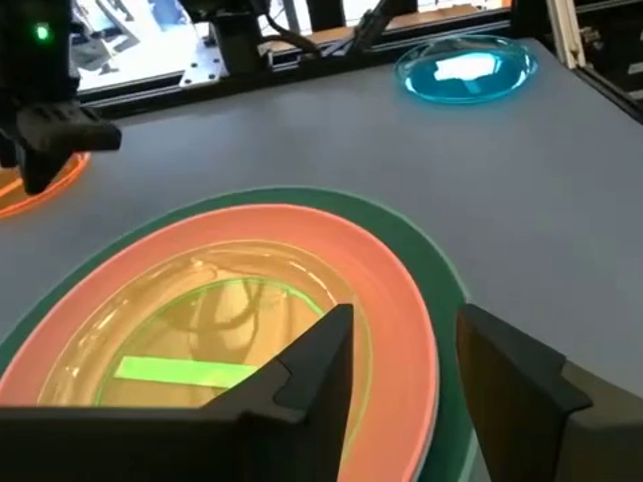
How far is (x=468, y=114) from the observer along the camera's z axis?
421 millimetres

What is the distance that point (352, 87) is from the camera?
1.668 feet

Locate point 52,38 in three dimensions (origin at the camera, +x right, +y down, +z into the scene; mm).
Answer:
(-184, -140, 316)

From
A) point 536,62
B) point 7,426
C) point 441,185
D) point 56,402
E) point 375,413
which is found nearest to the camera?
point 7,426

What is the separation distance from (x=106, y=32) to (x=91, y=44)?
0.192 m

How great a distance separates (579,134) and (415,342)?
0.977 feet

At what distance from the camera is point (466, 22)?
0.556 m

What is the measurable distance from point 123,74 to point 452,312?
0.603 metres

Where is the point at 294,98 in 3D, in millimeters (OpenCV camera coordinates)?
(-31, -167, 514)

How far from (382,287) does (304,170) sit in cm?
22.1

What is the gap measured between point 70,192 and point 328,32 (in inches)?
14.78

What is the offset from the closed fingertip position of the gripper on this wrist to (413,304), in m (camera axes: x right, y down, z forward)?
(0.020, 0.008, 0.080)

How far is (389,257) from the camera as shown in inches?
8.21

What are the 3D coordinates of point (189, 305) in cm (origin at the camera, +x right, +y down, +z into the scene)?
(-6.9, 3.5, 23.7)

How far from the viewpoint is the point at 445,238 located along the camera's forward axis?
30.3cm

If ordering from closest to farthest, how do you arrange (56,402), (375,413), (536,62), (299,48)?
(375,413) < (56,402) < (536,62) < (299,48)

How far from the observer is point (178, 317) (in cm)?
23.5

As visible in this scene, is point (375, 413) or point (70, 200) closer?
point (375, 413)

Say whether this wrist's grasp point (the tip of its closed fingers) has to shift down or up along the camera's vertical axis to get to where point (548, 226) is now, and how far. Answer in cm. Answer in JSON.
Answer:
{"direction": "up", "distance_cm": 3.0}

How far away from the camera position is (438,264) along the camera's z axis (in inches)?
8.33

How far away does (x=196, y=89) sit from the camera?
55.0 cm

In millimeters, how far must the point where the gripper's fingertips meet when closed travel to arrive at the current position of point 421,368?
70

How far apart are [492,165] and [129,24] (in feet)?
9.375

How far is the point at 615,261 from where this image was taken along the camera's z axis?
0.849 feet

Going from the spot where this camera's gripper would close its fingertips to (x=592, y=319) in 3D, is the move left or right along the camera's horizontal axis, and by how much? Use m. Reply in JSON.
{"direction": "right", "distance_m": 0.135}

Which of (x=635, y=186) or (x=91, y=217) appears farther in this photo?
(x=91, y=217)
